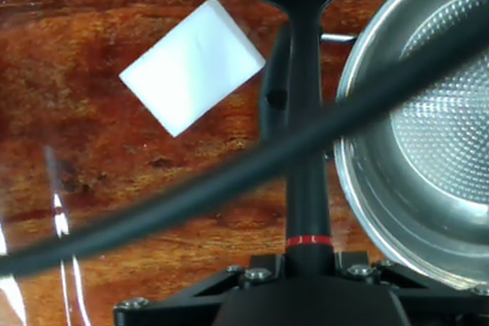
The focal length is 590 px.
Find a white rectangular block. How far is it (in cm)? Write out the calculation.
Position in the image: (202, 59)
Endpoints: (146, 106), (239, 30)
Apparent size = sqrt((239 - 146)^2 + (106 - 30)^2) = 120 px
Real size: about 10.3 cm
Distance = focal length * real size / apparent size = 590 * 10.3 / 120 = 50.6 cm
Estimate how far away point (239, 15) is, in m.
0.505
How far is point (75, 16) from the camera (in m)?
0.513
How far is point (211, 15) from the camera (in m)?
0.476
